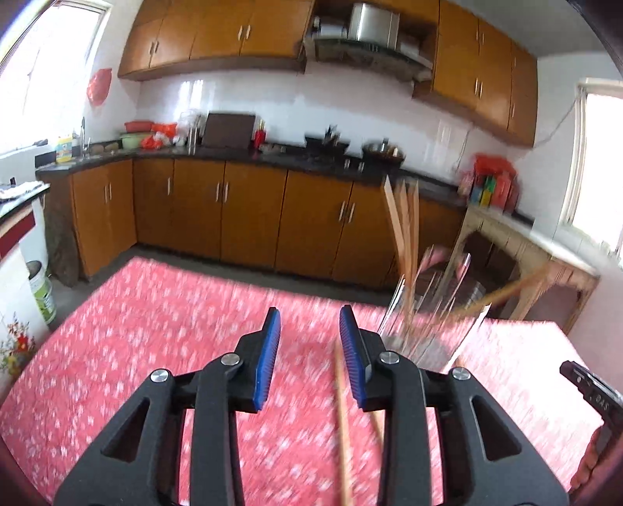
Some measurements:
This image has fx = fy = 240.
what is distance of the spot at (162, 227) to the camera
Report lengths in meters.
1.455 m
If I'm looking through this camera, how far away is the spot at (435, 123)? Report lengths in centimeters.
156.6 cm
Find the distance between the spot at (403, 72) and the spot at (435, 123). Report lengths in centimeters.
53.1 cm
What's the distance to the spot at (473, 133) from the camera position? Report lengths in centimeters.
155.3 cm
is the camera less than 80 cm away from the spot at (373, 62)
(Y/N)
N
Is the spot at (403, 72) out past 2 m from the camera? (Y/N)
N
